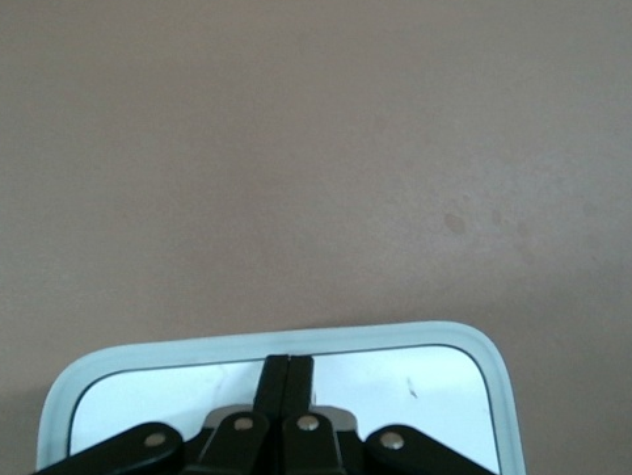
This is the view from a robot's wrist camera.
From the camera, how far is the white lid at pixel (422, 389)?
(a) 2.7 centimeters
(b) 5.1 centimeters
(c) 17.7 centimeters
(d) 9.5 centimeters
c
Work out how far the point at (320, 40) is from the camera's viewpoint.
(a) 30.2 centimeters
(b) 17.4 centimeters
a
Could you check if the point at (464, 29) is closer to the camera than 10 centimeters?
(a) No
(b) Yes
a
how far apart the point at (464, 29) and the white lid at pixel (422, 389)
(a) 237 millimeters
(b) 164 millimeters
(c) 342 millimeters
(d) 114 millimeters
a
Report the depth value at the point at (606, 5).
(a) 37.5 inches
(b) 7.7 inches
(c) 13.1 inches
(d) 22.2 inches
c
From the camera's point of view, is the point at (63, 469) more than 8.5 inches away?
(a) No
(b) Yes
a
